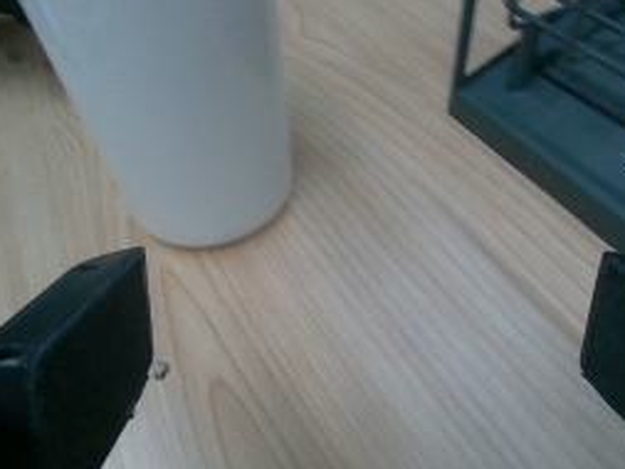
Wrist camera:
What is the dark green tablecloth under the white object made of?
There's no tablecloth; it's a light wood-grain surface.

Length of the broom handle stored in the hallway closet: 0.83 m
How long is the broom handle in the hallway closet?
The broom handle in the hallway closet is 0.83 m long.

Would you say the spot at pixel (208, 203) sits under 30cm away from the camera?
Yes

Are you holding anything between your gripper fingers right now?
No, there is nothing held between my gripper fingers.

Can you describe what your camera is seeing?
A white, smooth cylindrical object that tapers towards its base stands on a light wood-grain surface, with part of a dark rack at the upper right and my black gripper fingers at the sides.

